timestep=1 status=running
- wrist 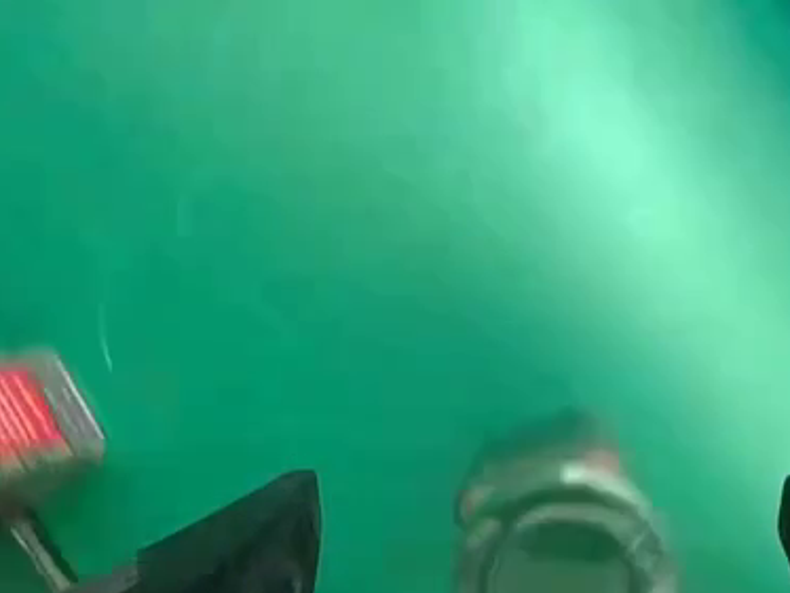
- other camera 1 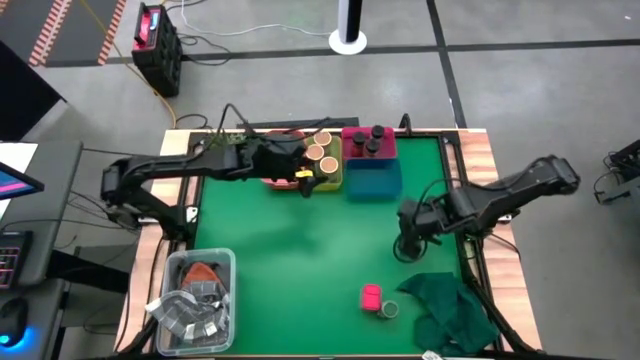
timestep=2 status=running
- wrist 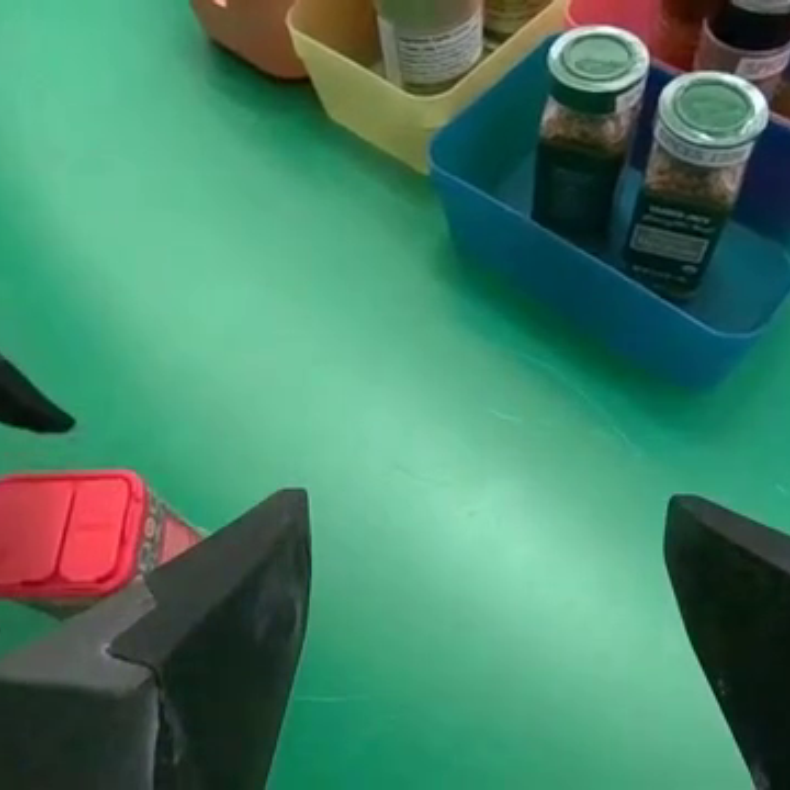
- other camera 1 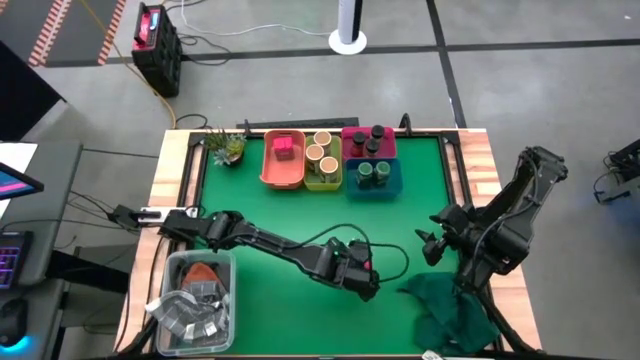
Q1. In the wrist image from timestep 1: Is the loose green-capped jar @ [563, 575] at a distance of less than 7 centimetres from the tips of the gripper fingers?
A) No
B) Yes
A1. B) Yes

